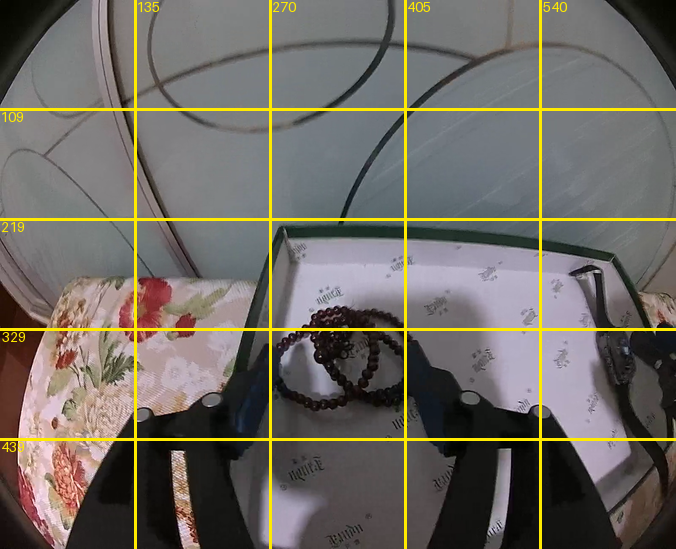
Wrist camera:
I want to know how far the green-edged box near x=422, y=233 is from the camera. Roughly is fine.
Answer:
about 16 cm
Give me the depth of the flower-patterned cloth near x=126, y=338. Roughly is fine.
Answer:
about 15 cm
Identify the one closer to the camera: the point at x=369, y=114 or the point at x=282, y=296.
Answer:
the point at x=369, y=114
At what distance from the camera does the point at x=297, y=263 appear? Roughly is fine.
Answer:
about 18 cm
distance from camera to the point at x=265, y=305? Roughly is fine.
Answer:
about 14 cm
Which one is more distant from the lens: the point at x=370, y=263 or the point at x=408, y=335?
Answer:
the point at x=370, y=263
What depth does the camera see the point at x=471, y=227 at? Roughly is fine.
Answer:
about 18 cm
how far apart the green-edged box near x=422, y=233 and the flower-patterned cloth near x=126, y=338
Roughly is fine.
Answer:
about 24 cm
